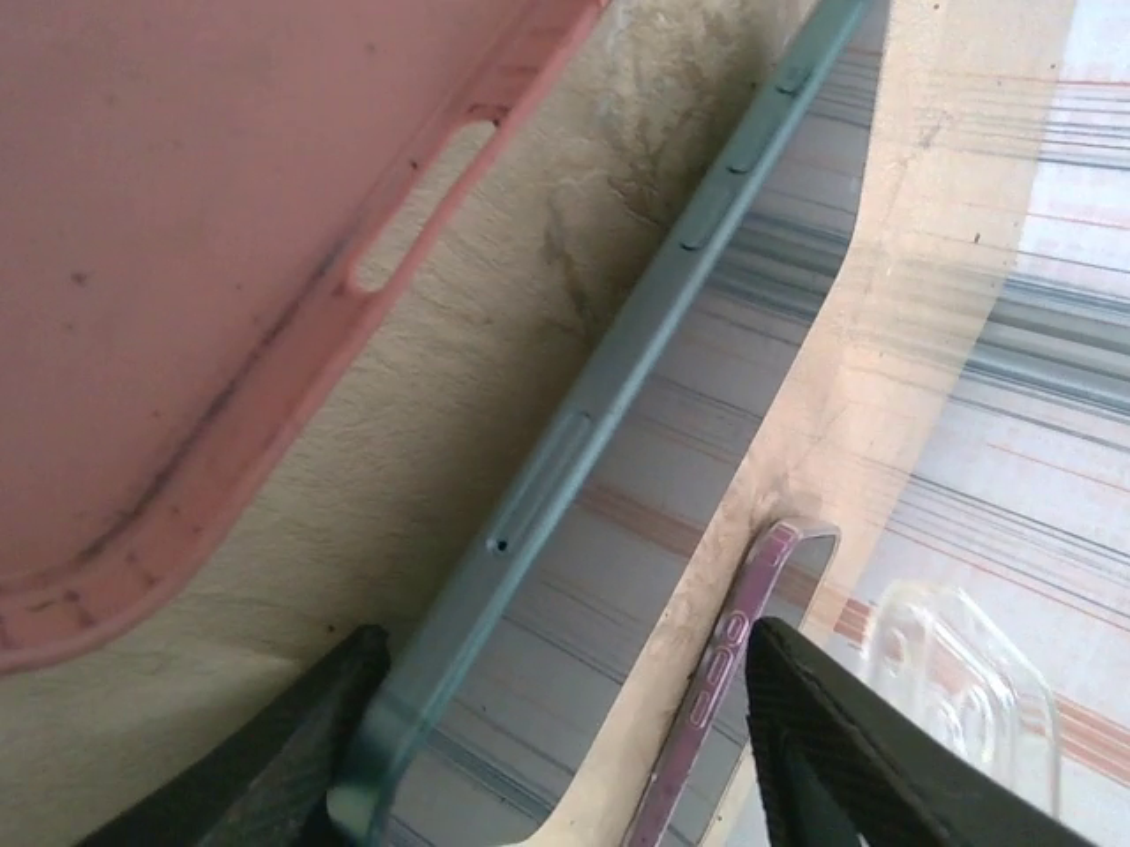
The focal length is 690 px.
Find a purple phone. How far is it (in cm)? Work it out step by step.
Position in the image: (767, 556)
Edges: (641, 797), (811, 518)
Size in the image = sqrt((811 - 641)**2 + (797 - 518)**2) = 327 px
Physical size ~ 10.9 cm
Distance from the camera = focal length * physical size / size in the image = 690 * 10.9 / 327 = 23.0 cm
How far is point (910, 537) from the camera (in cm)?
50.1
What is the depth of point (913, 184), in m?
0.222
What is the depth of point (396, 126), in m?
0.067
